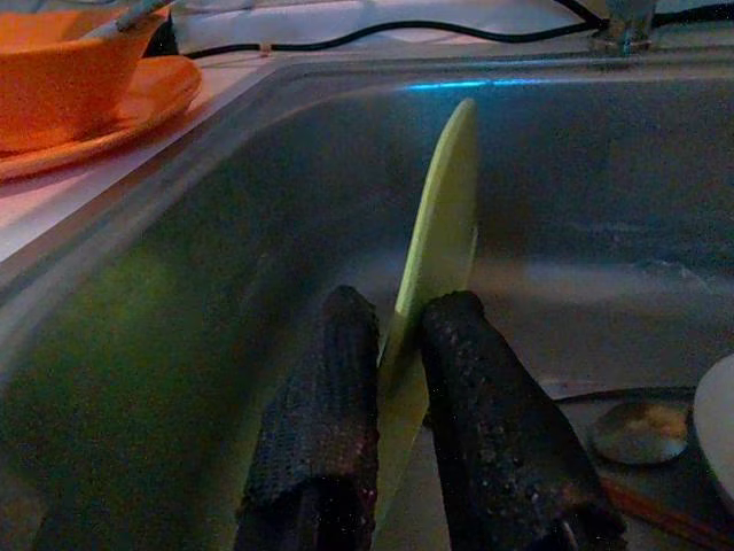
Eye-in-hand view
### how far away is the point at (627, 506) from the camera in this shot
Use mm. Number only.
250

### depth from camera for the point at (30, 265)
Use mm. Number only.
173

### Would you say the point at (678, 435) or the point at (391, 60) is farther from the camera?
point at (391, 60)

### Camera-to-point at (162, 149) range (mm)? Number only.
253

